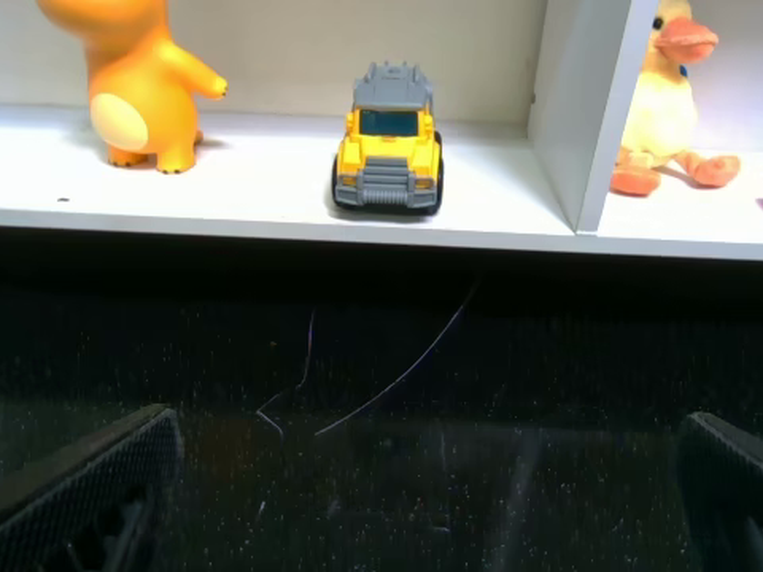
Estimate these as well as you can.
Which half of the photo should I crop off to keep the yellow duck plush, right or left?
left

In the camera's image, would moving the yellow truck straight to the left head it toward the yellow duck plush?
no

